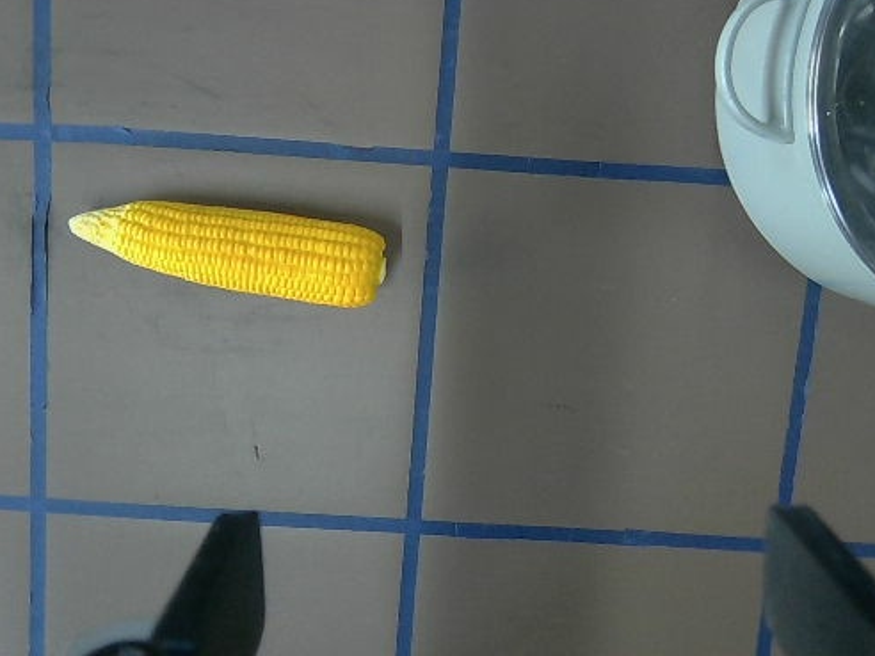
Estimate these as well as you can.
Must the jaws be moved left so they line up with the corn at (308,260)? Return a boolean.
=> true
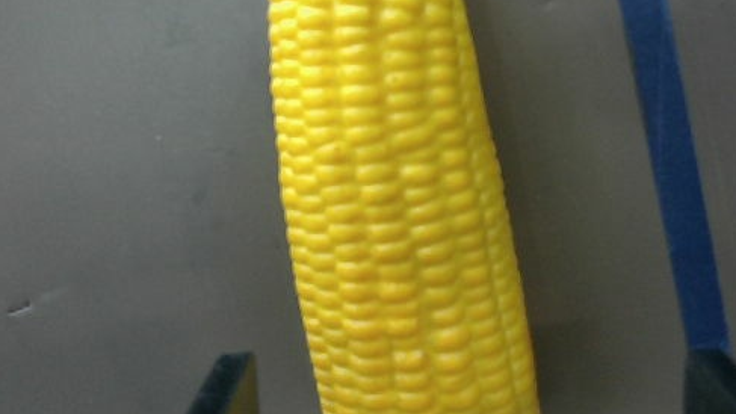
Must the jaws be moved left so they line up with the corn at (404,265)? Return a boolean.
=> true
